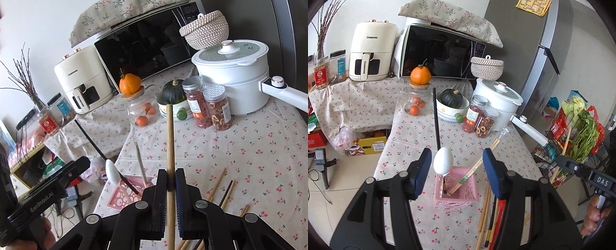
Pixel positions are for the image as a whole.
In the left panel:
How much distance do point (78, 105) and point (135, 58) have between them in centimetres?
35.3

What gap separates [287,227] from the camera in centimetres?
15.9

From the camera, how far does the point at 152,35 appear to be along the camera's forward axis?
56.3 centimetres

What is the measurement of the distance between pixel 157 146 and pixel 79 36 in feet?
1.566

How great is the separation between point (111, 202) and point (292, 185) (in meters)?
0.363

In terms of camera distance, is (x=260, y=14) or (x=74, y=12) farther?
(x=74, y=12)

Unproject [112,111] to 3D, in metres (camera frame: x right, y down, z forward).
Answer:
(-0.197, -0.065, 0.745)

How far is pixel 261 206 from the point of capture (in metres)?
0.222

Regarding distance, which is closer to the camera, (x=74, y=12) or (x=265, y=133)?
(x=265, y=133)

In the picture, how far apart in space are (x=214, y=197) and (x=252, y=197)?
0.080 metres

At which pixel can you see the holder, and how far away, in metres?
(125,195), 0.306 metres

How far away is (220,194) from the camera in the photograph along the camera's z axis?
0.285 meters

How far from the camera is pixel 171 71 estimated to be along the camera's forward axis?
69.2 centimetres

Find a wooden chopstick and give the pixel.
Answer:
(170,147)

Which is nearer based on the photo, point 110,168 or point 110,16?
point 110,168

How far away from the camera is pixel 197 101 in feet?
1.334

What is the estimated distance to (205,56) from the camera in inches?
16.41

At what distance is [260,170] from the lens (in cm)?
27.9

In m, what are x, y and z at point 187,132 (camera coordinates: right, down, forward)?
(0.101, 0.022, 0.478)
